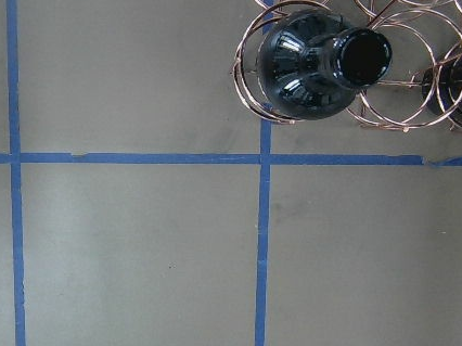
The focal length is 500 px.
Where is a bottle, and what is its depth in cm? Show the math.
Pixel: (316, 61)
Opposite edges: (296, 117), (342, 18)
Apparent span = sqrt((342 - 296)**2 + (117 - 18)**2) = 109 px
Actual span ~ 6.7 cm
Distance from the camera = focal length * actual span / apparent span = 500 * 6.7 / 109 = 30.7 cm
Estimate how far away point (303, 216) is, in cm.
49.3
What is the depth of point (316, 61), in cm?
28.3
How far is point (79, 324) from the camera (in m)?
0.51
